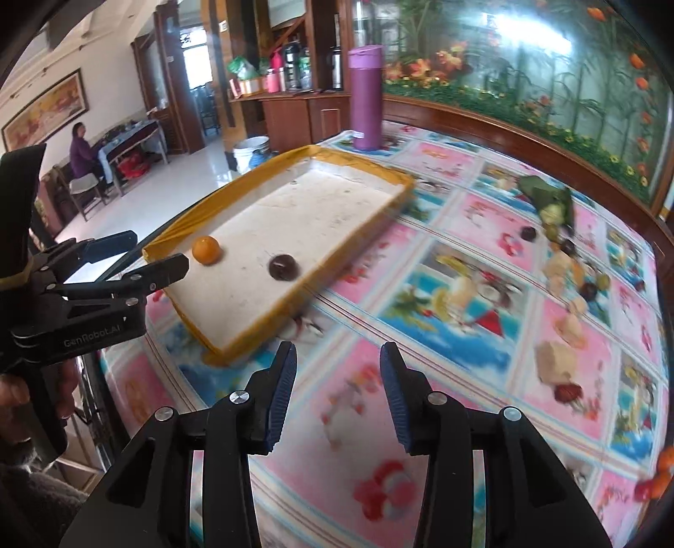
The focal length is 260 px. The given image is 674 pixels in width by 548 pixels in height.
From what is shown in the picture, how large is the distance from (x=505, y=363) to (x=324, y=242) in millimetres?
218

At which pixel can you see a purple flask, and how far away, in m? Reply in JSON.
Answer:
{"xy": [367, 97], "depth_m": 0.387}

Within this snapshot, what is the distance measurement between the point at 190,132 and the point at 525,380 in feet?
13.389

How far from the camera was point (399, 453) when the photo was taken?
14.2 centimetres

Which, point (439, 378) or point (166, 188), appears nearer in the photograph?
point (439, 378)

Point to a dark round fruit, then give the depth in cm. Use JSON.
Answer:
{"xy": [283, 267], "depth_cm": 23.6}

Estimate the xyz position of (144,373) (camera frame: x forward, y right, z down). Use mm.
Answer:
(178, -173, 83)

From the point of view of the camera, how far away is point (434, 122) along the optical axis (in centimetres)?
104.2

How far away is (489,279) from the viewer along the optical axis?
0.235m

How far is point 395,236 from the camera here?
0.283 m

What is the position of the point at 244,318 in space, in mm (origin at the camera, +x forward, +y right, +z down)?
(222, -81, 33)

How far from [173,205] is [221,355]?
7.840ft

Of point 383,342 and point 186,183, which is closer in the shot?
point 383,342

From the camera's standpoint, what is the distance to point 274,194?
13.95 inches

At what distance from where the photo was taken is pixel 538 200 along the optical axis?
1.016ft

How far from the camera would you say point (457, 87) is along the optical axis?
0.887 metres

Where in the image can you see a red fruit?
(642, 490)

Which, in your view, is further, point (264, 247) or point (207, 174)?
point (207, 174)

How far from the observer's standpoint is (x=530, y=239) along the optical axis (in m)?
0.268

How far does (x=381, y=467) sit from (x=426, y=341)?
0.346ft
